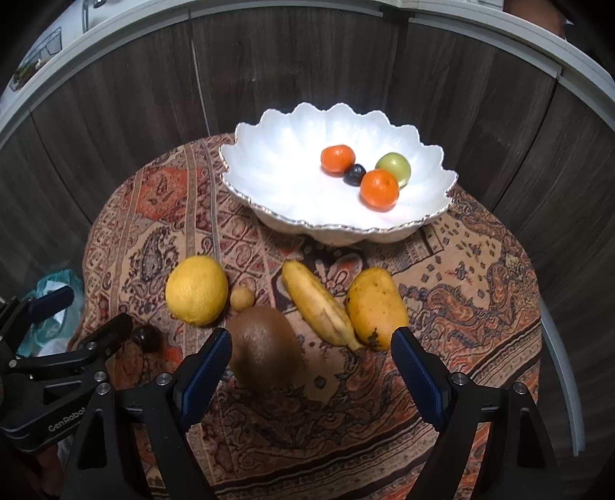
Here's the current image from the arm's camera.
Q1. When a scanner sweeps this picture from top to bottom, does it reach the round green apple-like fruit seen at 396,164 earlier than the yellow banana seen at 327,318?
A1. yes

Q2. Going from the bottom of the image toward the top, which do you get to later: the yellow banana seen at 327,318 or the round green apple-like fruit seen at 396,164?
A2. the round green apple-like fruit

